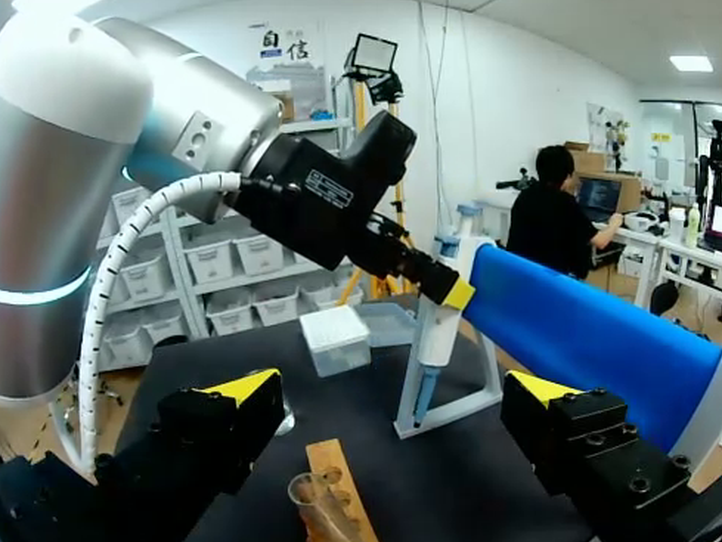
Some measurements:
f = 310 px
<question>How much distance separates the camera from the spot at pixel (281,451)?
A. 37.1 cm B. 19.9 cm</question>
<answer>A. 37.1 cm</answer>
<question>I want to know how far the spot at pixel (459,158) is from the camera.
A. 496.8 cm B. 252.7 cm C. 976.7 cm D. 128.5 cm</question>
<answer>B. 252.7 cm</answer>
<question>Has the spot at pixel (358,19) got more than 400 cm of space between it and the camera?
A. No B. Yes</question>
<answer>A. No</answer>
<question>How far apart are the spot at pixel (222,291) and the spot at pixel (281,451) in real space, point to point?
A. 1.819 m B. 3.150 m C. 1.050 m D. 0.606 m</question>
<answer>A. 1.819 m</answer>
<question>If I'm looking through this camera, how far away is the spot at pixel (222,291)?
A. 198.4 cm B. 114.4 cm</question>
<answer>A. 198.4 cm</answer>
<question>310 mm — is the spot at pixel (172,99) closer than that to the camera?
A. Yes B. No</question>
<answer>A. Yes</answer>
